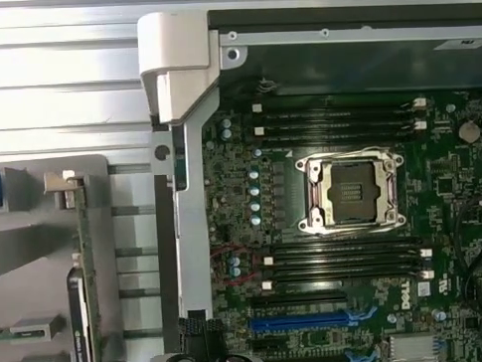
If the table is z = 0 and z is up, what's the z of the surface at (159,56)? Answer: 0.162 m
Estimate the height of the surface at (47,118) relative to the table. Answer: 0.000 m
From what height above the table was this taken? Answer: 0.368 m
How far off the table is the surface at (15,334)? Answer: 0.017 m
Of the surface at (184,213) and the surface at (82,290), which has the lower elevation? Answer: the surface at (82,290)
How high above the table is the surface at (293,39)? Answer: 0.161 m
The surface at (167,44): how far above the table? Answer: 0.163 m
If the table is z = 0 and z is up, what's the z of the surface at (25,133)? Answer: 0.000 m
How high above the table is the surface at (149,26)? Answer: 0.161 m
